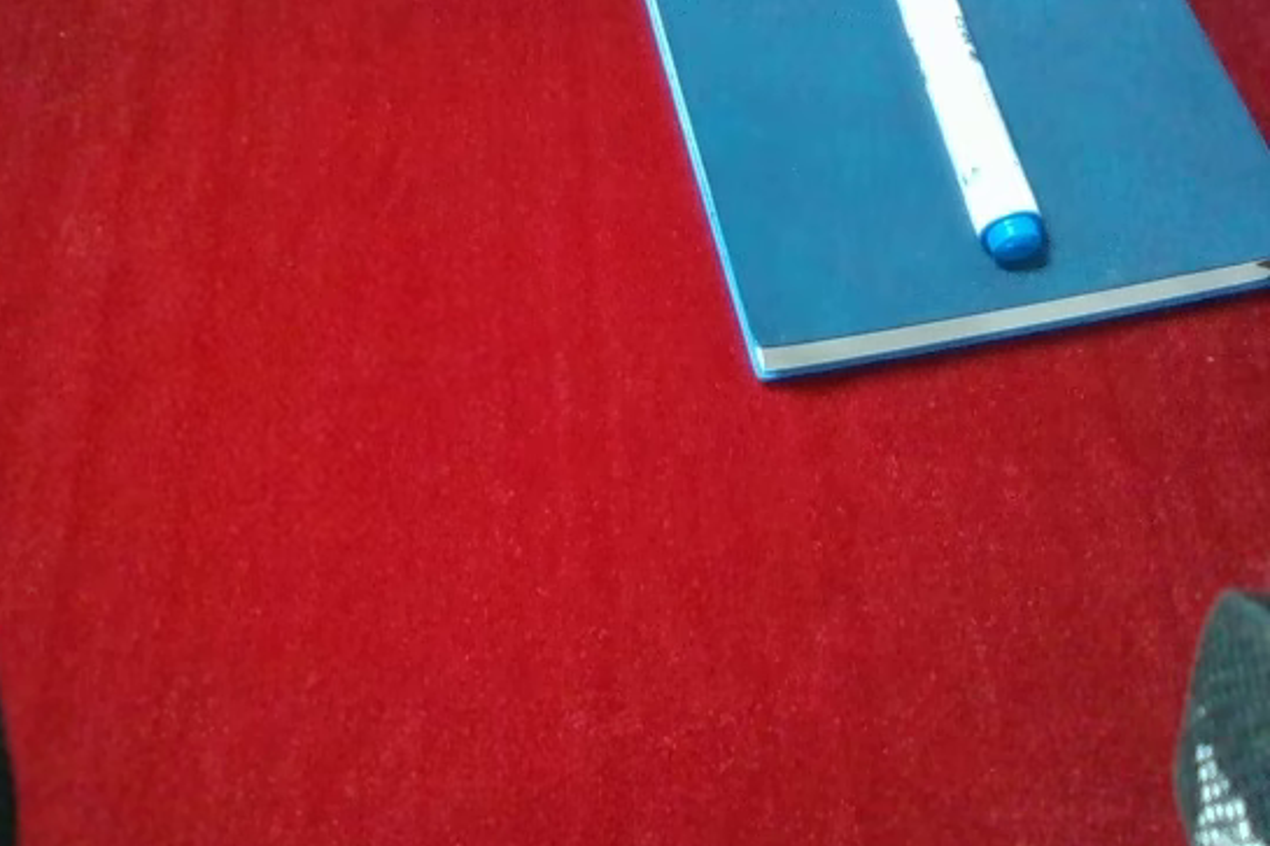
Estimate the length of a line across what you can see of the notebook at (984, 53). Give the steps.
Physical size ≈ 15.4 cm
Edge pixels: (677, 112), (1192, 14)
Size in pixels = √((1192 - 677)² + (112 - 14)²) = 524 px
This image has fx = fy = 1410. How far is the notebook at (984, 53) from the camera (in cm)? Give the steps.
Depth = focal length × physical size / size in pixels = 1410 × 15.4 / 524 = 41.4 cm
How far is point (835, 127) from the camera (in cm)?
40.8
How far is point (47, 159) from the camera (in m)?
0.440
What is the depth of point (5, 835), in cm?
9.2
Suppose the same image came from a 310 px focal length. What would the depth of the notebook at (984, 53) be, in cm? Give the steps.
Depth = focal length × physical size / size in pixels = 310 × 15.4 / 524 = 9.1 cm
